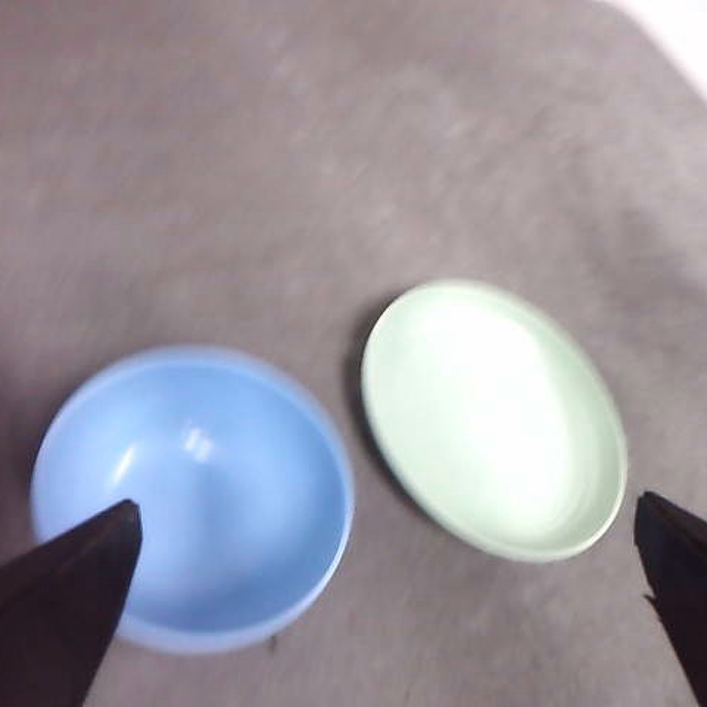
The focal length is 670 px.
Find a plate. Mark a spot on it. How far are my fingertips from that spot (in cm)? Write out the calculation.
Where the fingertips would meet: pixel (396, 514), depth ≈ 12.3 cm
Plate: pixel (491, 420), depth ≈ 45.6 cm
Forward = object depth − fingertip depth = 45.6 − 12.3 = 33.3 cm
Right of the fingertips ≈ 6.7 cm
Down from the fingertips ≈ 1.6 cm
Straight-line distance = √(forward² + right² + down²) = √(33.3² + 6.7² + 1.6²) = 34.0 cm
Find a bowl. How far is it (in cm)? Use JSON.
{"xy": [196, 494], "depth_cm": 33.8}
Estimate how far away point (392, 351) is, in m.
0.439
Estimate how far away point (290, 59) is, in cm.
57.9
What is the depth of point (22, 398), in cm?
33.4
